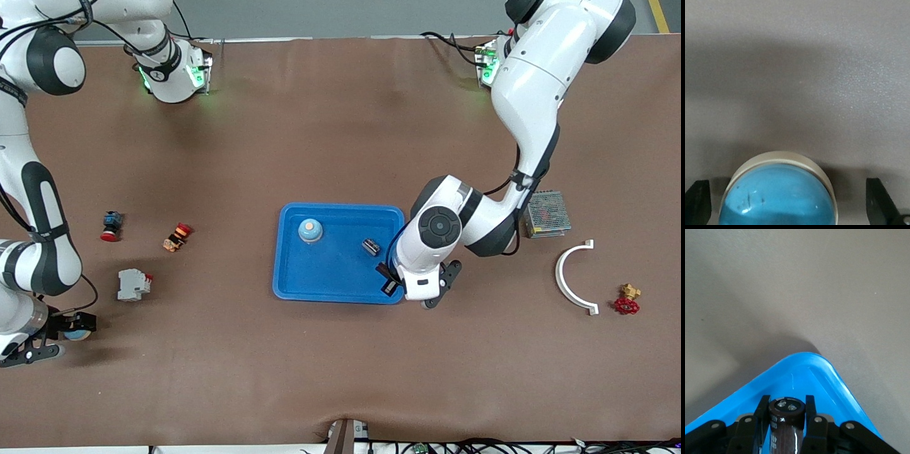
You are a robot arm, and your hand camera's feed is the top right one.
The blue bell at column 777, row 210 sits 1.8 inches from the gripper's fingertips.
